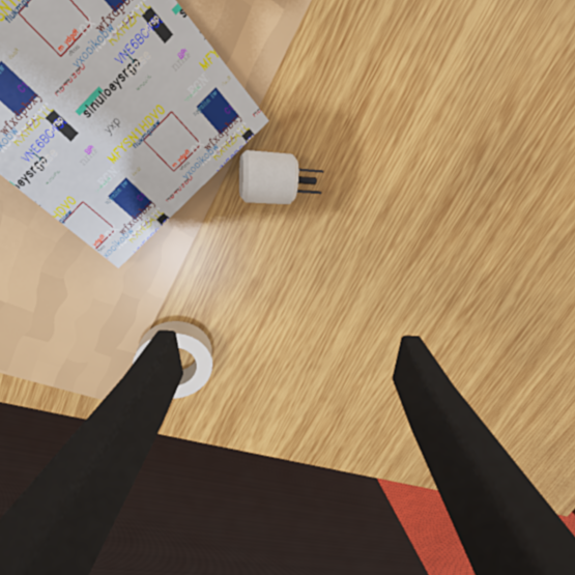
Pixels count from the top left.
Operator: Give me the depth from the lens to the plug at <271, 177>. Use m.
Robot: 0.189 metres
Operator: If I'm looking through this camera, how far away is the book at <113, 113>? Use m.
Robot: 0.173 metres
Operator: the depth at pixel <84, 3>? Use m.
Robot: 0.156 metres
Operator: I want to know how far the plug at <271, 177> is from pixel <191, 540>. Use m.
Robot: 0.547 metres
